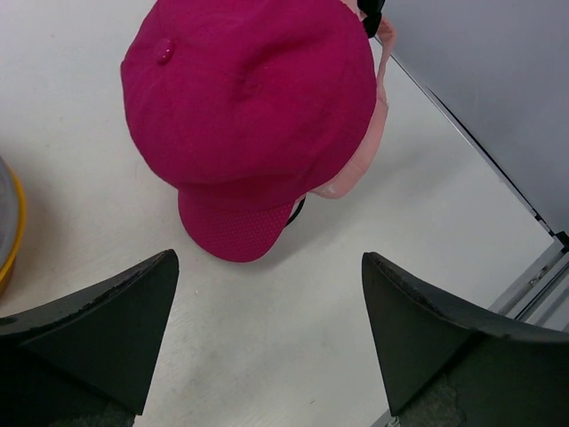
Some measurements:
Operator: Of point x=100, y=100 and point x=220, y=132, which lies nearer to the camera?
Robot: Point x=220, y=132.
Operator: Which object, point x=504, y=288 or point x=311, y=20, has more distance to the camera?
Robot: Point x=504, y=288 lies farther out.
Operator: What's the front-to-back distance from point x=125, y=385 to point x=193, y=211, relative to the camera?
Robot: Roughly 9.7 inches farther from the camera.
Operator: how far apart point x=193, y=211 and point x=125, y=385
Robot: Just about 10.1 inches.
